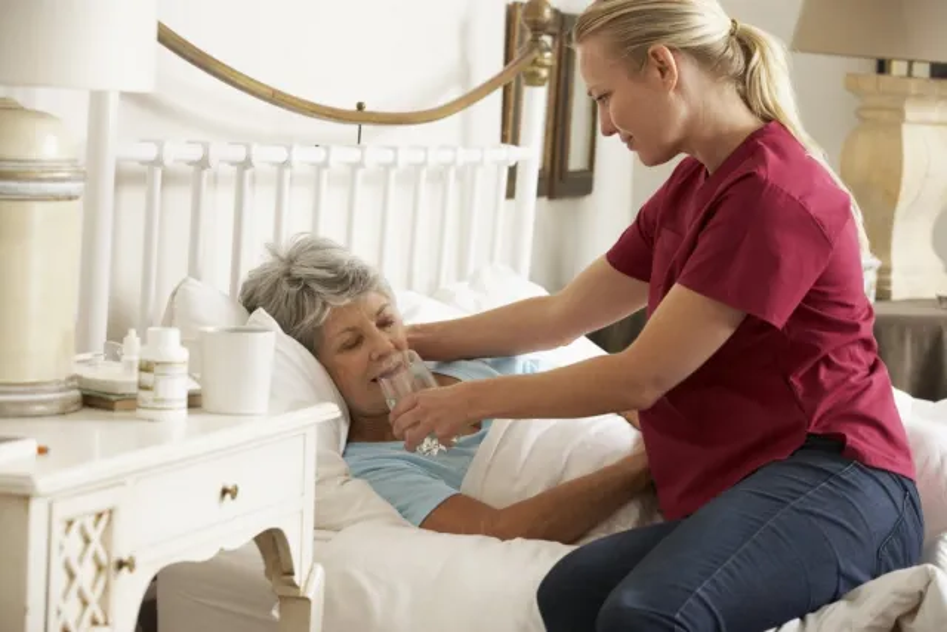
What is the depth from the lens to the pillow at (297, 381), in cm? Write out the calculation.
Edge pixels: (246, 323), (348, 419)
Actual size parallel to the image plane ≈ 20.6 cm
Size in the image = √((348 - 246)² + (419 - 323)²) = 140 px
Focal length ≈ 2230 px
Distance from the camera = focal length · actual size / size in the image = 2230 · 20.6 / 140 = 328.1 cm
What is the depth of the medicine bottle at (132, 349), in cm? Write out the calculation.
Edge pixels: (134, 328), (127, 375)
Actual size parallel to the image plane ≈ 5.7 cm
Size in the image = √((134 - 127)² + (375 - 328)²) = 48 px
Distance from the camera = focal length · actual size / size in the image = 2230 · 5.7 / 48 = 264.8 cm
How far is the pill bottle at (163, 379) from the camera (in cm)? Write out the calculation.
Edge pixels: (164, 326), (160, 420)
Actual size parallel to the image plane ≈ 11.0 cm
Size in the image = √((164 - 160)² + (420 - 326)²) = 94 px
Distance from the camera = focal length · actual size / size in the image = 2230 · 11.0 / 94 = 261.0 cm
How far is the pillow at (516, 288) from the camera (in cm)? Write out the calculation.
Edge pixels: (429, 303), (605, 351)
Actual size parallel to the image plane ≈ 33.4 cm
Size in the image = √((605 - 429)² + (351 - 303)²) = 182 px
Distance from the camera = focal length · actual size / size in the image = 2230 · 33.4 / 182 = 409.2 cm
